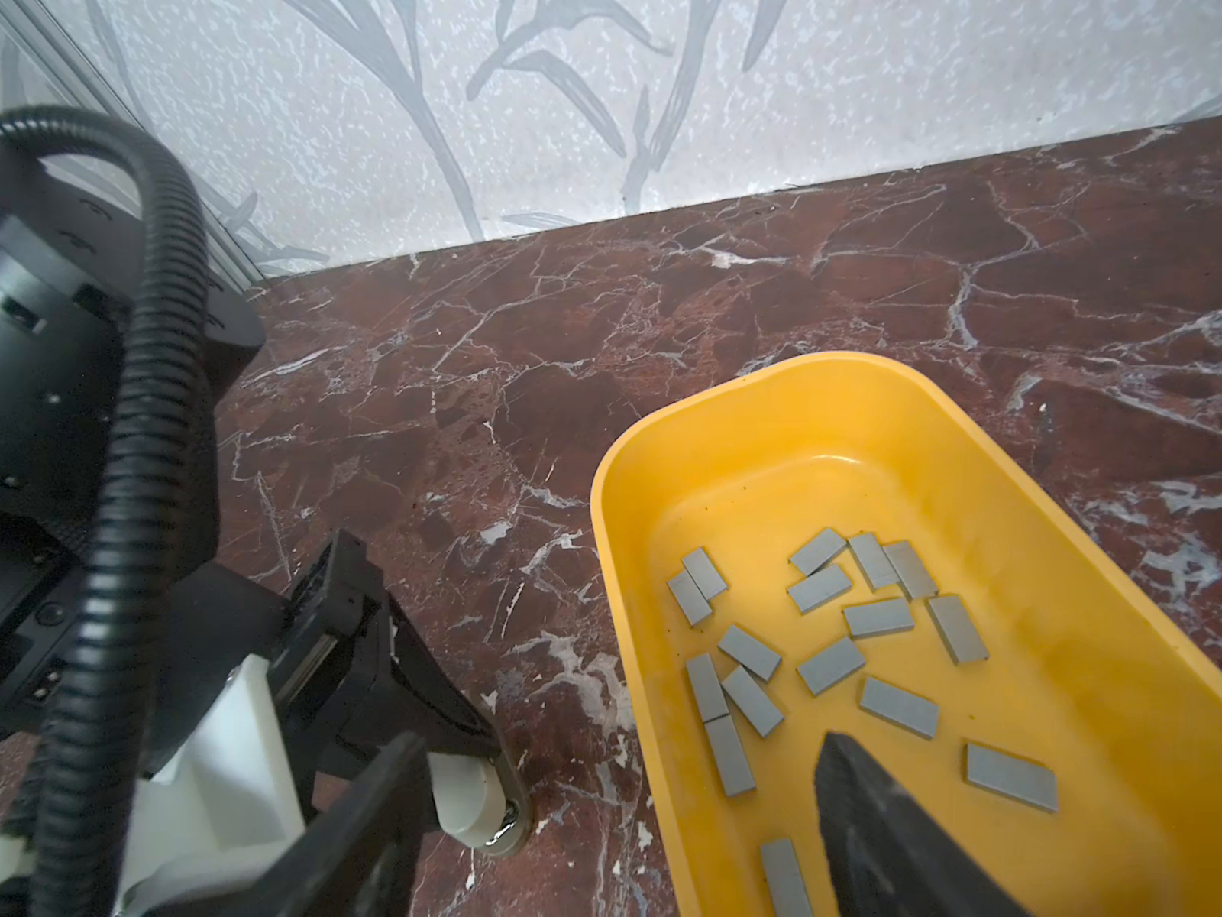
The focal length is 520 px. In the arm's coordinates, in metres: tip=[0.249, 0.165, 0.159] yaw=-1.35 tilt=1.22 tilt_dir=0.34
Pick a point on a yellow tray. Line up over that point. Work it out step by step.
Yellow tray: at (1197, 823)
Going straight down, the gripper lands at: (704, 844)
Gap right in the picture ≈ 0.147 m
Gap up in the picture ≈ 0.002 m
Picture right, in the arm's axes = (cos(yaw), sin(yaw)) = (cos(-1.35), sin(-1.35)) = (0.219, -0.976)
Picture up, in the arm's axes = (-sin(yaw), cos(yaw)) = (0.976, 0.219)
Move = gap right × picture right + gap up × picture up = 0.147 × (0.219, -0.976) + 0.002 × (0.976, 0.219) = (0.034, -0.143) m
New position = tip + move = (0.249, 0.165) + (0.034, -0.143) = (0.283, 0.022) m
Distance to move = √(0.034² + (-0.143)²) = 0.147 m
Lined up before moving (within 0.02 m)? 0.147 ≥ 0.02, so no
